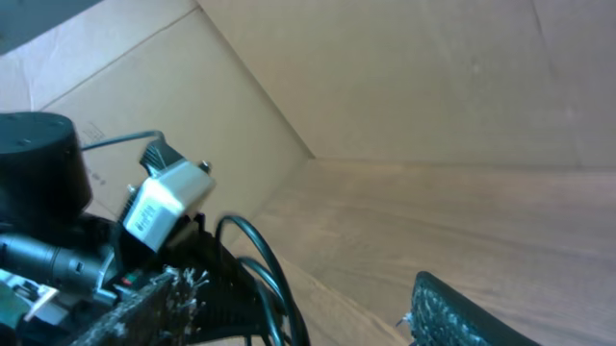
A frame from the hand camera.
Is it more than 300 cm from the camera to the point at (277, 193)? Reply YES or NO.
NO
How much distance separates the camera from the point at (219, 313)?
20.4 cm
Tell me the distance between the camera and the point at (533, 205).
50.7 cm
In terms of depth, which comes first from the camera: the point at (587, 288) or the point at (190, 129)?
The point at (587, 288)
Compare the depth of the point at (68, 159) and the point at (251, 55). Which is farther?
The point at (251, 55)
